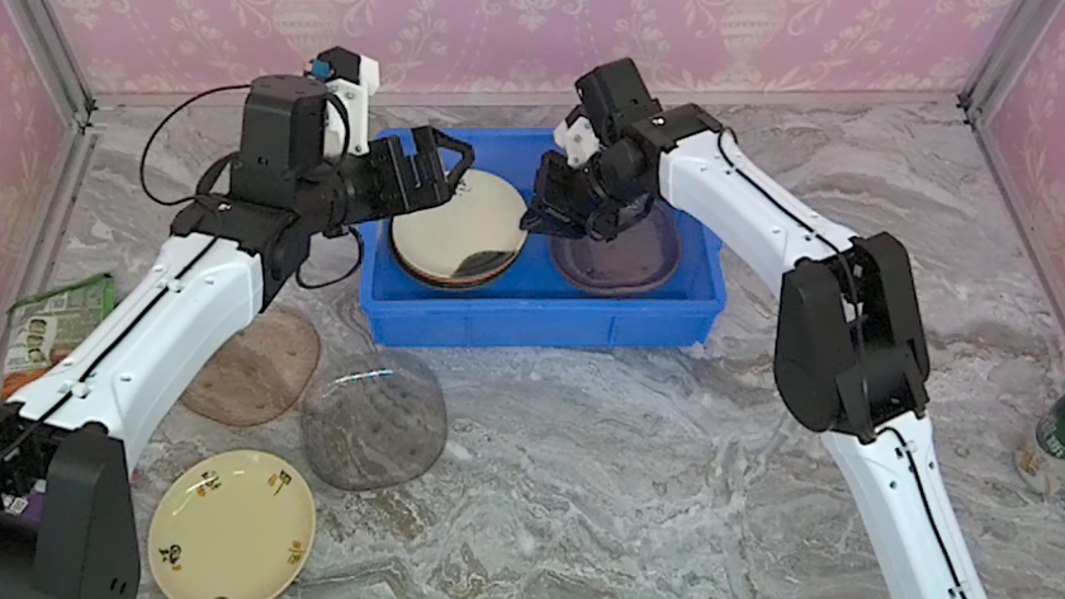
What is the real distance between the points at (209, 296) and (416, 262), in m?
0.458
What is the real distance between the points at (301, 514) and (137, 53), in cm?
65.2
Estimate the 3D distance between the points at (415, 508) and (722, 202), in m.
0.415
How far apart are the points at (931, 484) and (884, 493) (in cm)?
3.6
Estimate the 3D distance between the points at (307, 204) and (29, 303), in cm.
49.4
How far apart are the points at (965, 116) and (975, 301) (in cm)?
32.1
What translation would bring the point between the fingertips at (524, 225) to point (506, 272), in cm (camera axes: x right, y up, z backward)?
-2.0, -5.1, 1.9
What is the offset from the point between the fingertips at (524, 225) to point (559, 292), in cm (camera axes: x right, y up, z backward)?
3.9, -7.4, 0.8
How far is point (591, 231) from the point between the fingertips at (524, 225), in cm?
12.1
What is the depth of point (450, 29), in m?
1.189
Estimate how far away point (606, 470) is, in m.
0.921
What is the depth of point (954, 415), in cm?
95.5
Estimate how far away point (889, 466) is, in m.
0.660
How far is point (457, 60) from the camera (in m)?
1.229
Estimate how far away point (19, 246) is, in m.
1.148
